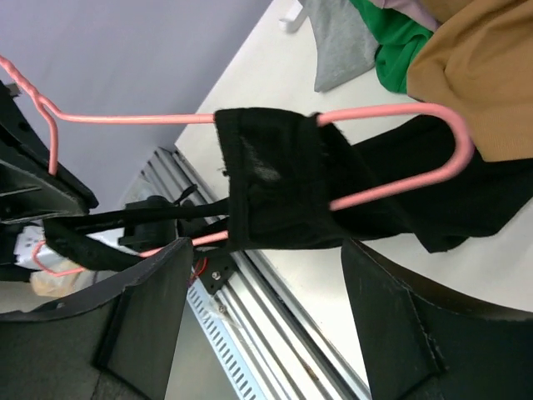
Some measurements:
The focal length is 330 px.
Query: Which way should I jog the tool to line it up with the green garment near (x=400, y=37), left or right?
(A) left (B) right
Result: B
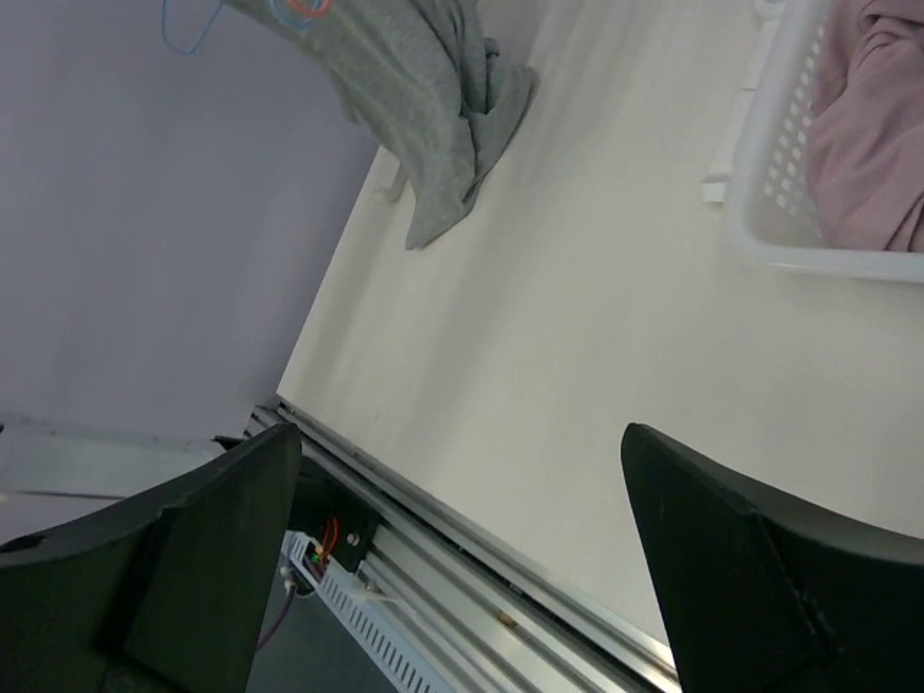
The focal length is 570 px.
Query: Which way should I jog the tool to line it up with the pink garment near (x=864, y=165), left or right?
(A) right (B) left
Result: A
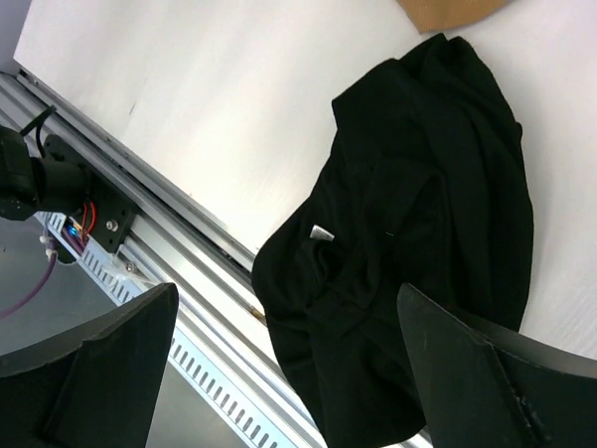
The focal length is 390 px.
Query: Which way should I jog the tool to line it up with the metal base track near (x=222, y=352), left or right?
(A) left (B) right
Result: A
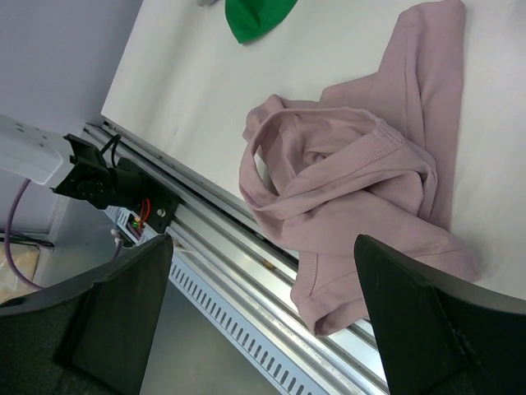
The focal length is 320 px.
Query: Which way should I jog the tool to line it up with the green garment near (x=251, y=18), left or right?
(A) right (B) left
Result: B
